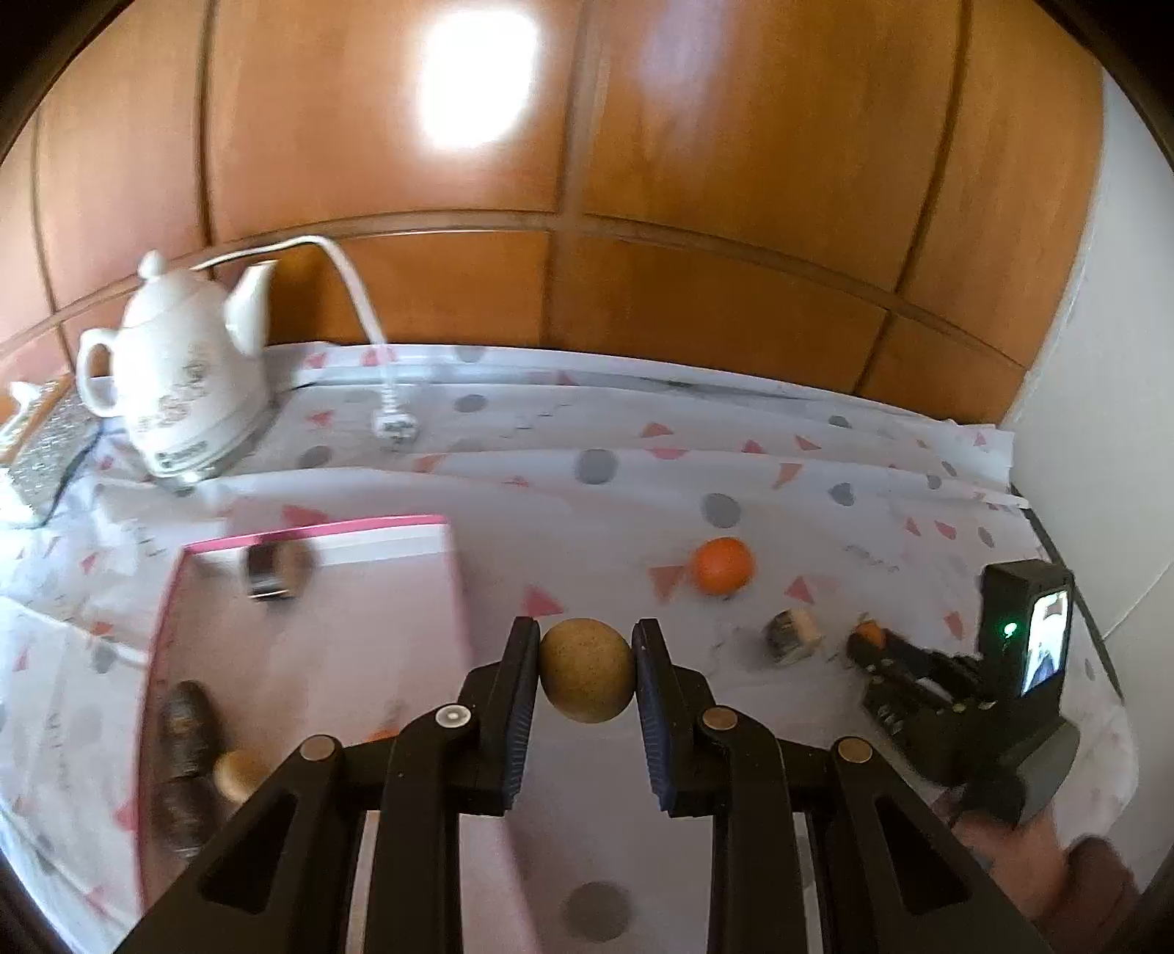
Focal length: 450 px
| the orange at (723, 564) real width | 1.6 inches |
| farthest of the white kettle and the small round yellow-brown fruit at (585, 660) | the white kettle |
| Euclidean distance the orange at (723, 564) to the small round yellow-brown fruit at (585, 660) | 7.1 inches |
